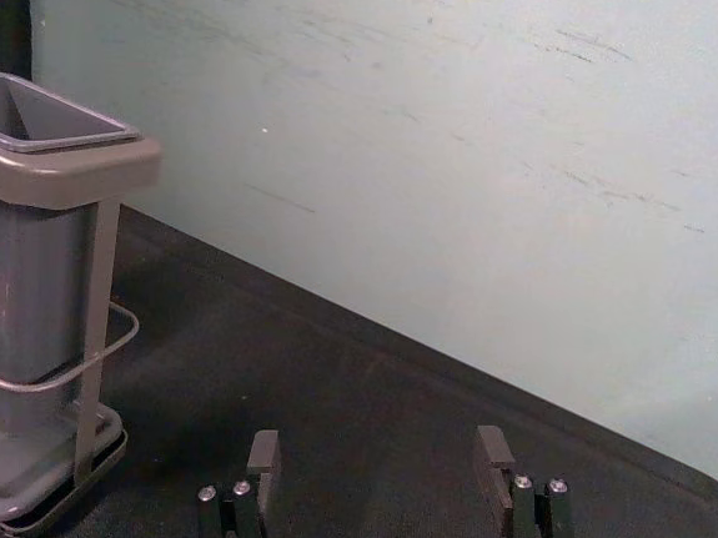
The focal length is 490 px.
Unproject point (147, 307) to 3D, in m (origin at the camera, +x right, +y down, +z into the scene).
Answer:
(-0.150, 0.028, 0.345)

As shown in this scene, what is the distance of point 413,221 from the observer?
69.0 centimetres

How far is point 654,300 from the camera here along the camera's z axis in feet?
2.079

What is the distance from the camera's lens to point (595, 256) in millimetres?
636

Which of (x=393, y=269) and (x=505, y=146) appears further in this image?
(x=393, y=269)

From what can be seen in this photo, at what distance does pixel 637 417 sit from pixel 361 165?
523mm

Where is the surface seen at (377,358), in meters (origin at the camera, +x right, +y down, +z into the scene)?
(0.014, 0.069, 0.381)

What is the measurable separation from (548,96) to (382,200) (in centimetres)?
24.5

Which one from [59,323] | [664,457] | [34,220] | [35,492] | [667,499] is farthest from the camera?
[664,457]

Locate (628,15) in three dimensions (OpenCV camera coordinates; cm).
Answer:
(29.3, -27.6, 53.6)

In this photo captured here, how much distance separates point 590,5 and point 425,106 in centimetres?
20.9

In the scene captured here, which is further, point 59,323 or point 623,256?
point 623,256

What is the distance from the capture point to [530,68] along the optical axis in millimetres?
581

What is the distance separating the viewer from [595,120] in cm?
58.1

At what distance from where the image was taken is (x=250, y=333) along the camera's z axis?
35.9cm

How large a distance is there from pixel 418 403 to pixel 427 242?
371 millimetres

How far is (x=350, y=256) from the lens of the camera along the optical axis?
73.7 cm

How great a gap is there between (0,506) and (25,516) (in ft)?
0.043

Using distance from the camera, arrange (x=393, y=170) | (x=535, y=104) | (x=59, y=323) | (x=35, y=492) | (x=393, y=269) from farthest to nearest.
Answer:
(x=393, y=269)
(x=393, y=170)
(x=535, y=104)
(x=35, y=492)
(x=59, y=323)

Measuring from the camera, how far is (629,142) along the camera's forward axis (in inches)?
22.78

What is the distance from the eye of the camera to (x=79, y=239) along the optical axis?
0.527ft

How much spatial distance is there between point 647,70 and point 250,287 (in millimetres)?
494

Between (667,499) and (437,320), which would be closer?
(667,499)
